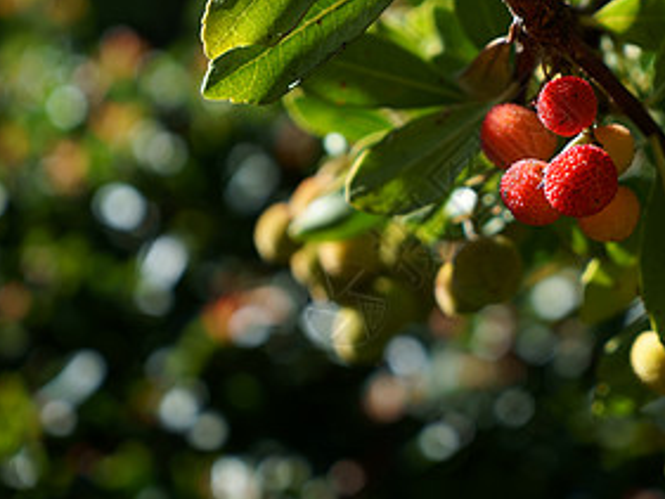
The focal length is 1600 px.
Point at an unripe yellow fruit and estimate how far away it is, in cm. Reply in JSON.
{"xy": [479, 275], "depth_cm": 40.1}
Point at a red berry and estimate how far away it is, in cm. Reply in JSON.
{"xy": [580, 180], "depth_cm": 32.4}
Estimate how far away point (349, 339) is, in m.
0.47
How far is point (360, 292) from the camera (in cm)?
46.1
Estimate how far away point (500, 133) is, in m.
0.35
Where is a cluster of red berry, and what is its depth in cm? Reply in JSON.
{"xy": [566, 169], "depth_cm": 32.5}
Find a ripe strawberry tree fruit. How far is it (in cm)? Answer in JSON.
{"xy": [514, 135], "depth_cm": 34.7}
